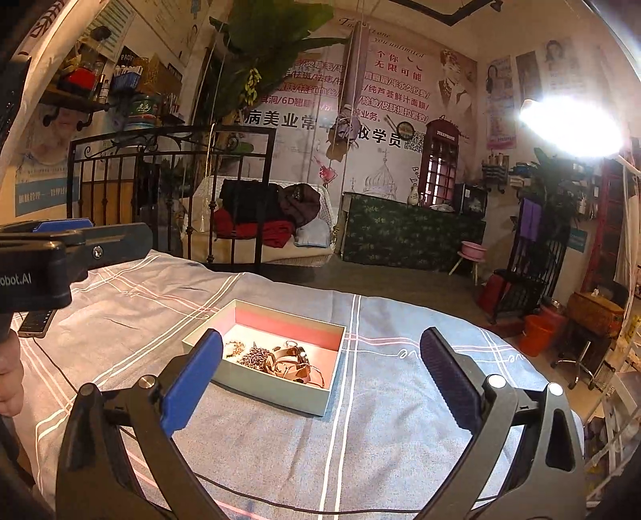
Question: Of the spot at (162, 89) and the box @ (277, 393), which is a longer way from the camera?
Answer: The spot at (162, 89)

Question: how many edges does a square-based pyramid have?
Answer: eight

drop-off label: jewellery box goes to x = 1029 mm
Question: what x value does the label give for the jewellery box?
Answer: 1029 mm

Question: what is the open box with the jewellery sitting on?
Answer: a striped cloth

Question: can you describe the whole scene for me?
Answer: it's a cluttered, lived-in room with printed posters covering the walls, a big leafy plant and a bright lamp on the right. in front, two gripper jaws reach over a striped cloth towards a shallow open box of jewellery. behind that there's a black railing, a pile of folded clothes and a camouflage-patterned cover by the far wall.

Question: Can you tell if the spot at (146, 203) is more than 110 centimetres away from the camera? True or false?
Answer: True

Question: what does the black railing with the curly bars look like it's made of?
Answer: metal, probably iron

